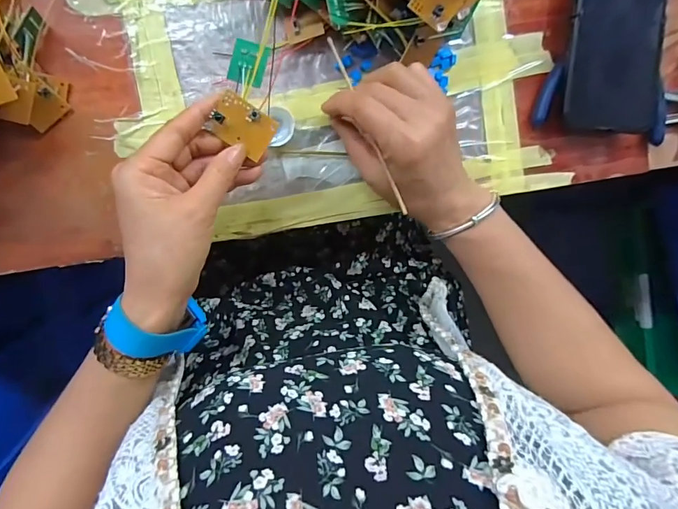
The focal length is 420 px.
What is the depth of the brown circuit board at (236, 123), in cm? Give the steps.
Opposite edges: (212, 106), (269, 145)
Actual size ~ 4.6 cm
Size in the image = sqrt((269 - 212)**2 + (145 - 106)**2) = 69 px
Depth = focal length * actual size / size in the image = 420 * 4.6 / 69 = 28.0 cm
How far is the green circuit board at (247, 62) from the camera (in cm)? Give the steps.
Opposite edges: (252, 41), (240, 84)
Actual size ~ 3.0 cm
Size in the image = sqrt((252 - 240)**2 + (84 - 41)**2) = 45 px
Depth = focal length * actual size / size in the image = 420 * 3.0 / 45 = 28.0 cm
